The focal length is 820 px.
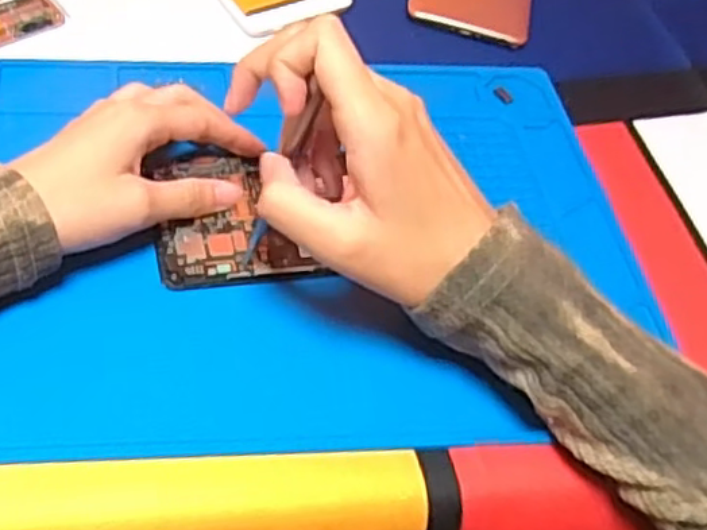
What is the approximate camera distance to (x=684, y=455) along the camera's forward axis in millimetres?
331

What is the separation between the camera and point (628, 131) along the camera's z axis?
502 millimetres

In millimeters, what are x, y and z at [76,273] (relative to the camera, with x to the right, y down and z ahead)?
(-125, 4, 358)

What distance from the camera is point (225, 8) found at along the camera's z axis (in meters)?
0.48

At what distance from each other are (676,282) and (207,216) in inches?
9.69

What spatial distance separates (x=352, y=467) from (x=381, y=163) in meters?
0.13

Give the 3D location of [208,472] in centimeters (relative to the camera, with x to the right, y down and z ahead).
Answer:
(-5.9, 8.3, 33.3)

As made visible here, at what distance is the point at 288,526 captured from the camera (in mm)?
338

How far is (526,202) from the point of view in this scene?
0.45 metres

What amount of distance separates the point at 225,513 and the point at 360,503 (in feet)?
0.18

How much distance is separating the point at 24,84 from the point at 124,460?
8.50 inches

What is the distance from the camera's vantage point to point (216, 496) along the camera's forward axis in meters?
0.33

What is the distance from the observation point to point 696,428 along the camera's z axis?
0.34 metres

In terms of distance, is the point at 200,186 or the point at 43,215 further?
the point at 200,186

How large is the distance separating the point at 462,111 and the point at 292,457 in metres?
0.23

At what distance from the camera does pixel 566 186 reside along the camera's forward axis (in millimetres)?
458

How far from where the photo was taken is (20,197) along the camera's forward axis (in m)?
0.31

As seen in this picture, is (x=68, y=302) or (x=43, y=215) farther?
(x=68, y=302)

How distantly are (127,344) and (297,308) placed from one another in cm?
7.7

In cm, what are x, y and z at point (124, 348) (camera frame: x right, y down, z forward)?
(-9.9, 3.6, 35.0)
